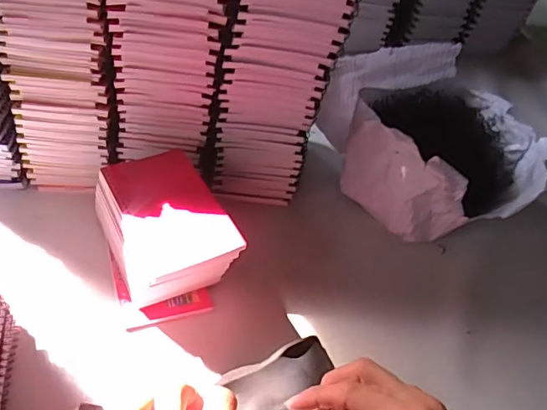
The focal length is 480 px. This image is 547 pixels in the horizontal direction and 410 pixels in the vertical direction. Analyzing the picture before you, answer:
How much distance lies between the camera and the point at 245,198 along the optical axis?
20.60 inches

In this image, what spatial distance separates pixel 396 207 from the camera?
0.509 m

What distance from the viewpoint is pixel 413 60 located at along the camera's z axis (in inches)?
22.32

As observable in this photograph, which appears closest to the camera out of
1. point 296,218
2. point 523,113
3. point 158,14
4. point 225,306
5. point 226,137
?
point 158,14

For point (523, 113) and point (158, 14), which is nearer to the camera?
point (158, 14)

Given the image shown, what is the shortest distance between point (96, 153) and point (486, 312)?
0.410 meters

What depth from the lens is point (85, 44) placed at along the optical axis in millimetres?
393

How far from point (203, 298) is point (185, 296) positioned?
0.64 inches

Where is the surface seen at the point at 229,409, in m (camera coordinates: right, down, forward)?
(-0.027, 0.124, 0.286)

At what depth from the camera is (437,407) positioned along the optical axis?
0.289m

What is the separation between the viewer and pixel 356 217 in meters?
0.546

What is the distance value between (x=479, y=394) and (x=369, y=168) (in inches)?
9.14

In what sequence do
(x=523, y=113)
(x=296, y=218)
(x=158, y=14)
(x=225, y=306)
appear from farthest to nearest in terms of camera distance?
(x=523, y=113)
(x=296, y=218)
(x=225, y=306)
(x=158, y=14)

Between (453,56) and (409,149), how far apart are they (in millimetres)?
168

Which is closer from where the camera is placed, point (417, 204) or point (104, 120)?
point (104, 120)

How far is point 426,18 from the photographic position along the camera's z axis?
80.9 centimetres

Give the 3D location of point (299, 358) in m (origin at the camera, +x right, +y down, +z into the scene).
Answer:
(0.020, 0.129, 0.405)

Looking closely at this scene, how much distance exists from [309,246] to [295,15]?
229mm

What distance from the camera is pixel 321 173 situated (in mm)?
570

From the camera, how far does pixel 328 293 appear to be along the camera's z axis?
18.37 inches

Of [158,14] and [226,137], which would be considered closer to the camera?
[158,14]

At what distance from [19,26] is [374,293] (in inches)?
15.69

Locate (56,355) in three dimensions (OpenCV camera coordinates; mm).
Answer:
(-178, 123, 376)
